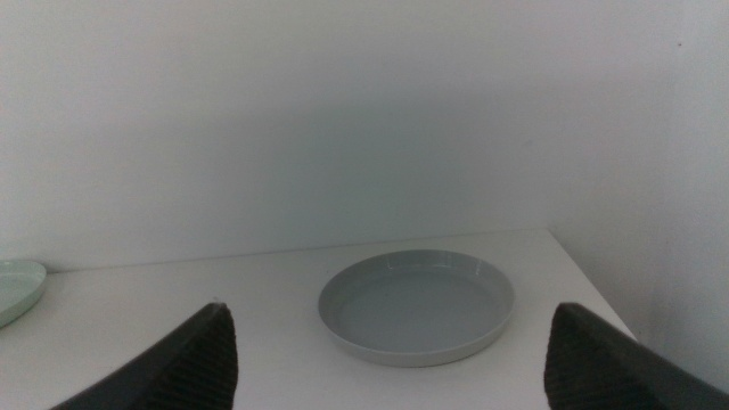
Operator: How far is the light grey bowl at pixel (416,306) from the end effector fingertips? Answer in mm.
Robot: approx 397 millimeters
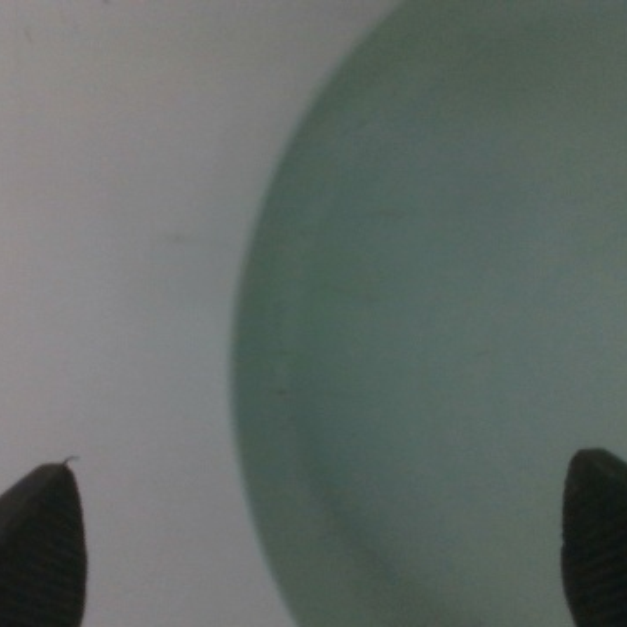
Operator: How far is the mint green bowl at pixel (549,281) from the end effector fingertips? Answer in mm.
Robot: approx 84 millimeters
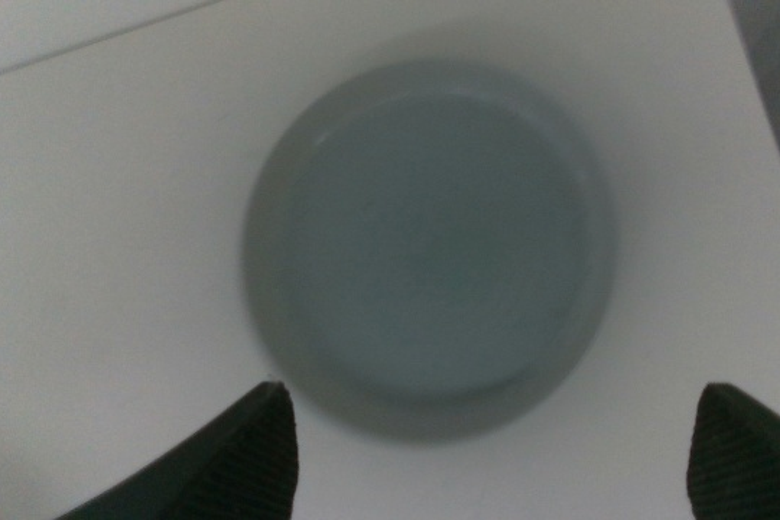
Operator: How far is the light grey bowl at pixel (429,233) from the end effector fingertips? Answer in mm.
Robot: approx 213 millimeters
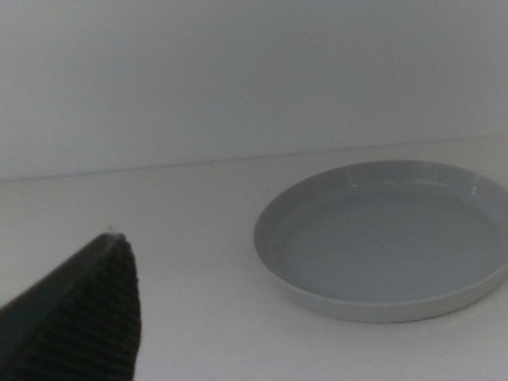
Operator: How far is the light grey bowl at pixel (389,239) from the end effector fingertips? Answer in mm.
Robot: approx 394 millimeters
